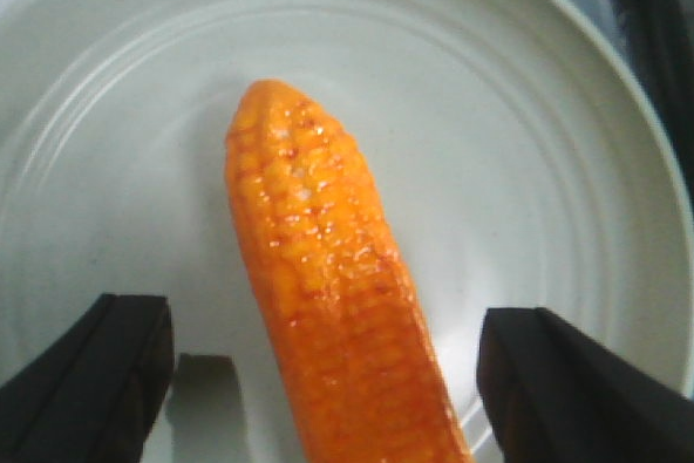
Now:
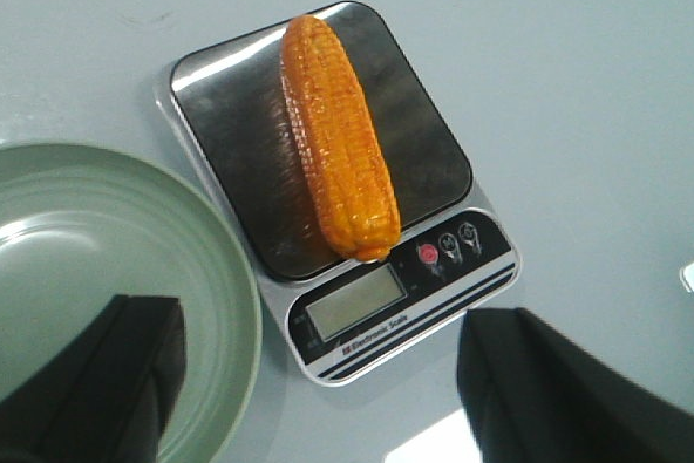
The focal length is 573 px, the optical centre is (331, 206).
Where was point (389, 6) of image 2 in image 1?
out of view
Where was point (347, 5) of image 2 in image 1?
out of view
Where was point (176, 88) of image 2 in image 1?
out of view
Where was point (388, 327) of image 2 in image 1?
out of view
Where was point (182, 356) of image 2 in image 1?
on the gripper
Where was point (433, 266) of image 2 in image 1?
out of view
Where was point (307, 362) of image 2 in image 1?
out of view
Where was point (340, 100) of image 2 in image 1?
moved
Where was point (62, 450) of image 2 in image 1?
on the gripper
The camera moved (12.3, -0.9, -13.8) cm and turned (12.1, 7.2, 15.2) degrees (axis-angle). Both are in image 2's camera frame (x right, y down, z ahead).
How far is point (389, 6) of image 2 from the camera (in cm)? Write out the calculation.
In image 1: out of view, so can't triangulate
Estimated depth ~ 40.3 cm
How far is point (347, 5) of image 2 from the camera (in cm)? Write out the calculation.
In image 1: out of view, so can't triangulate
Estimated depth ~ 34.9 cm
